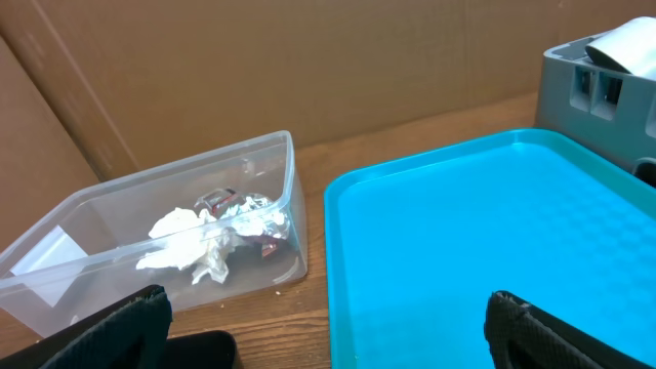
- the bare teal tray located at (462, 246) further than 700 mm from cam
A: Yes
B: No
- B: No
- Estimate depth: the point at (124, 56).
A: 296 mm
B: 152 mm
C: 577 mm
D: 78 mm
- C: 577 mm
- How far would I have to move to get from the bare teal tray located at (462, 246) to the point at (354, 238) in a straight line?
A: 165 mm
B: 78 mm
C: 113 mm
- C: 113 mm
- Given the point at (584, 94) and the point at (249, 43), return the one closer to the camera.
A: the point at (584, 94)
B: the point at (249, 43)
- A: the point at (584, 94)
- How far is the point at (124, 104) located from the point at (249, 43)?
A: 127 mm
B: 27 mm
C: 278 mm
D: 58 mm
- C: 278 mm
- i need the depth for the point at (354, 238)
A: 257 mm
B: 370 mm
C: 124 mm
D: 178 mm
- B: 370 mm
